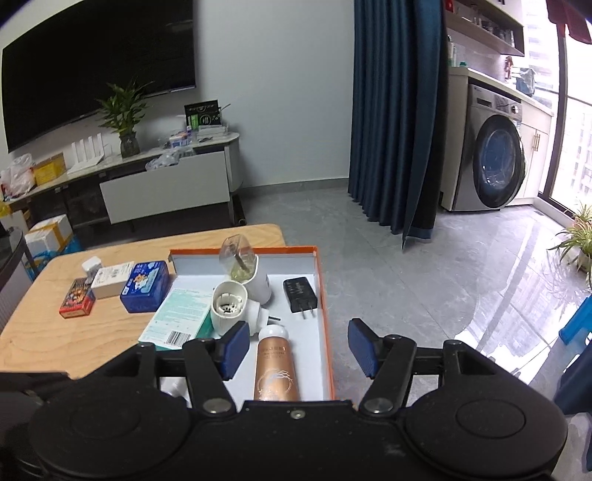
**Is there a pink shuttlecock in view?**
No.

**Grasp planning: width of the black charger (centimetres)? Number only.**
3.5

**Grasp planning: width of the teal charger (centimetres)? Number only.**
Not in this picture.

